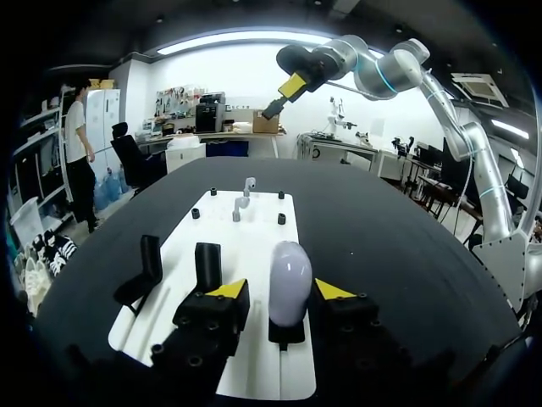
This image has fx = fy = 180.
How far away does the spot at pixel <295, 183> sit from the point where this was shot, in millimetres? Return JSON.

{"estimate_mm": 407}

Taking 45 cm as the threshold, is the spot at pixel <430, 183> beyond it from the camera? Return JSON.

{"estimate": true}

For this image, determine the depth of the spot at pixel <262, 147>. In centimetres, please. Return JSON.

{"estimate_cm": 288.1}

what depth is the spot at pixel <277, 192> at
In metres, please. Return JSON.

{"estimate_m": 0.351}

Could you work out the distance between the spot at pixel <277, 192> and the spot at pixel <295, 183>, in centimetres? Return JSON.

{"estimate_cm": 7.5}

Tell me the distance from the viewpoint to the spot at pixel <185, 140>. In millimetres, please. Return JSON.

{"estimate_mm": 1811}

